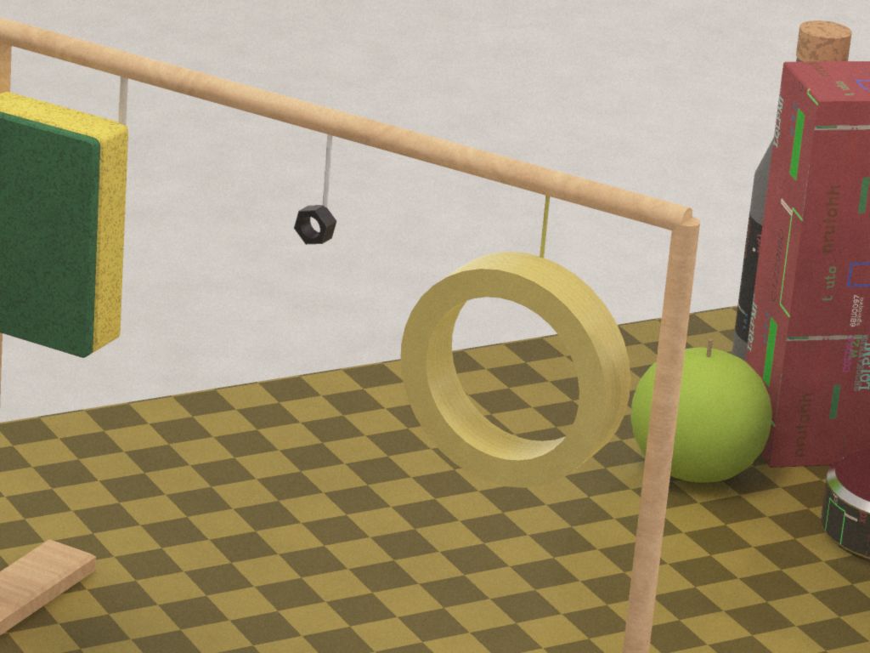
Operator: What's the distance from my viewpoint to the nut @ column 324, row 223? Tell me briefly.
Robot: Around 5.2 feet.
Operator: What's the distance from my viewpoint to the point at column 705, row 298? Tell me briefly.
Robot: Around 12.9 feet.
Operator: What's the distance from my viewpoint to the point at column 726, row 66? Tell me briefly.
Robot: Around 15.2 feet.
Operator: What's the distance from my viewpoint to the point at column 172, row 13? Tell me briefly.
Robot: Around 15.2 feet.
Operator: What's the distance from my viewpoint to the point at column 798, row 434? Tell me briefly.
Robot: Around 6.6 feet.
